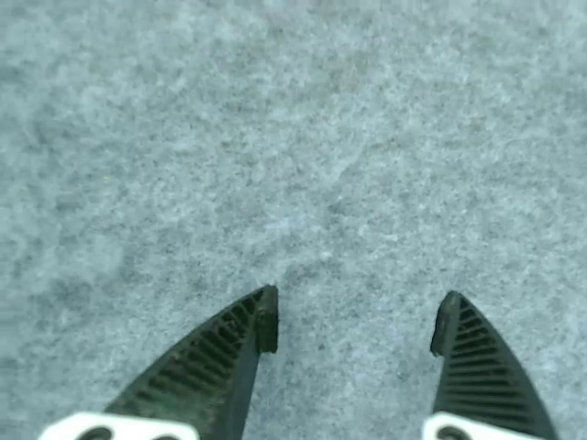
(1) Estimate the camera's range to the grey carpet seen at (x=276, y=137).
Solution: 5.0 inches.
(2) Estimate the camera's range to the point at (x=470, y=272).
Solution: 5.1 inches.
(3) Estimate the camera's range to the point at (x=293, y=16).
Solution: 5.1 inches.
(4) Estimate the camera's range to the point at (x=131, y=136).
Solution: 4.9 inches.
